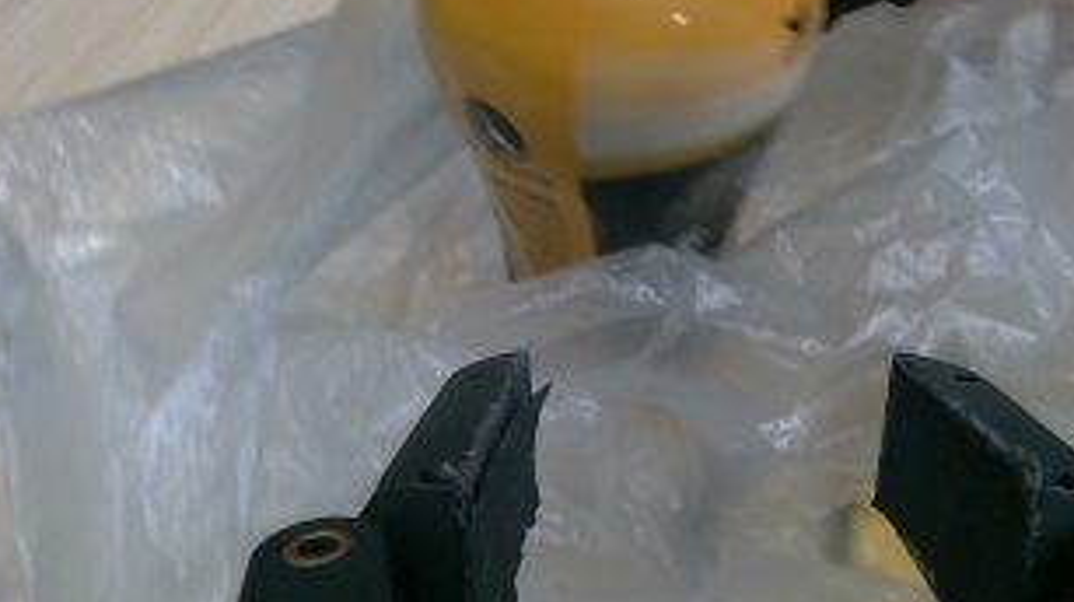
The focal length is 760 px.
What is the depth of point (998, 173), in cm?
23.3
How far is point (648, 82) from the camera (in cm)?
9.7
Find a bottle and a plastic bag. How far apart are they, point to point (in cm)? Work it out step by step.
Bottle: pixel (620, 54), depth ≈ 9.4 cm
Plastic bag: pixel (204, 267), depth ≈ 22.5 cm
Gap across the image ≈ 12.8 cm
Depth gap = 22.5 − 9.4 = 13.1 cm
Straight-line distance = √(gap across the image² + depth gap²) = √(12.8² + 13.1²) = 18.3 cm
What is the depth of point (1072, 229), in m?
0.227
